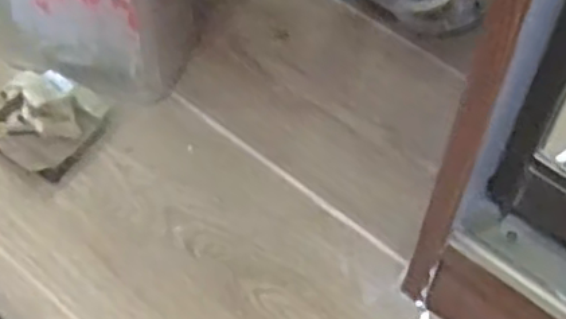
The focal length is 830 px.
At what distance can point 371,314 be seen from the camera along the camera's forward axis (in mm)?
648

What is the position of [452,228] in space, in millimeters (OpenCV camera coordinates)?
(117, 47, 569)

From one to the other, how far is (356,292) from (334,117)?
171 mm

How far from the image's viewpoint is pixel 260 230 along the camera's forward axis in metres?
0.686

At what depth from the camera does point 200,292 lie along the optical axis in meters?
0.659

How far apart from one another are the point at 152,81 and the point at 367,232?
0.229 meters

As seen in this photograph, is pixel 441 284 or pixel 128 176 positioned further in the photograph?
pixel 128 176

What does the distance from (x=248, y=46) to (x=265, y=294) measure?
25.6 centimetres

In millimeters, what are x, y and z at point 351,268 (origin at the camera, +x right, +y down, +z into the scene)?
(55, 87, 669)

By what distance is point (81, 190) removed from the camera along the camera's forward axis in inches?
27.82

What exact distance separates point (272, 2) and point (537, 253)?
392 mm

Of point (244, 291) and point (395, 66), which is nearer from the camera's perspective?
point (244, 291)

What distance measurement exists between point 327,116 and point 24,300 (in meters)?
0.296

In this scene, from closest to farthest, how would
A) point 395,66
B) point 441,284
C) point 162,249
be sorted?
point 441,284
point 162,249
point 395,66

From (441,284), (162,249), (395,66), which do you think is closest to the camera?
(441,284)

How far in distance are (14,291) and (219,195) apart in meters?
0.173

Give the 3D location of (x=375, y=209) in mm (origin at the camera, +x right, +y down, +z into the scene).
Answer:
(80, 42, 712)

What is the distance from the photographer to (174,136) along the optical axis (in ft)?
2.401

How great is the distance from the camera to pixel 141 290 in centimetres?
65.8

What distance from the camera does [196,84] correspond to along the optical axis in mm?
768

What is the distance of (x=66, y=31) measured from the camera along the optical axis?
28.03 inches

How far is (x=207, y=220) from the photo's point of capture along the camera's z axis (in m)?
0.690
